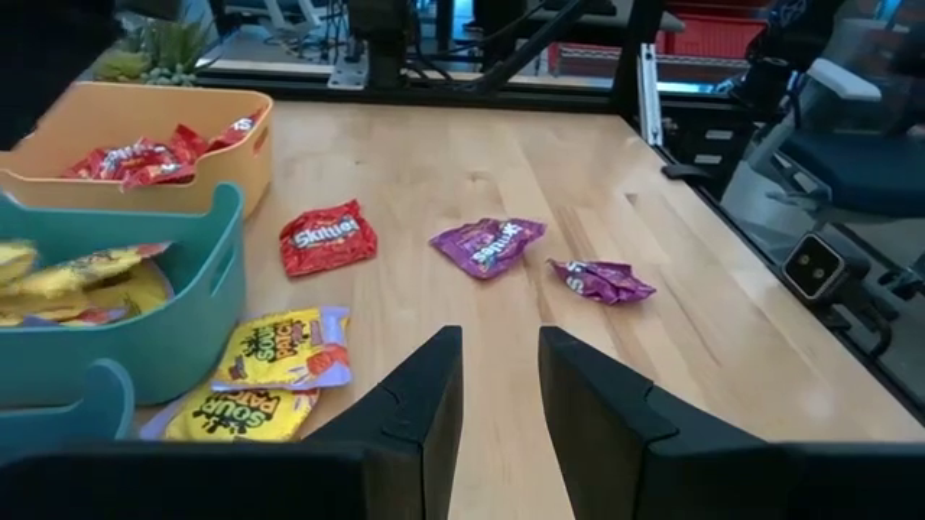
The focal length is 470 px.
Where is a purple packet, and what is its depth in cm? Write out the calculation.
Pixel: (483, 246)
Edge pixels: (453, 259), (544, 229)
Span in pixels = √((544 − 453)² + (259 − 229)²) = 96 px
Physical span ≈ 8.5 cm
Distance = focal length × physical span / span in pixels = 470 × 8.5 / 96 = 41.6 cm
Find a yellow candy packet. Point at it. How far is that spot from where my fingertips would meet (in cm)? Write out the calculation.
Where the fingertips would meet: pixel (509, 346), depth ≈ 11.0 cm
Yellow candy packet: pixel (255, 413), depth ≈ 25.5 cm
Forward = object depth − fingertip depth = 25.5 − 11.0 = 14.5 cm
Right of the fingertips ≈ -12.6 cm
Down from the fingertips ≈ 6.2 cm
Total distance = √(forward² + right² + down²) = √(14.5² + (-12.6)² + 6.2²) = 20.2 cm
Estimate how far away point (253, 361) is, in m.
0.283
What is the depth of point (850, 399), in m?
0.316
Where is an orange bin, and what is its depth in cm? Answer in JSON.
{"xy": [104, 114], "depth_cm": 44.9}
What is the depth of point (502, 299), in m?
0.367
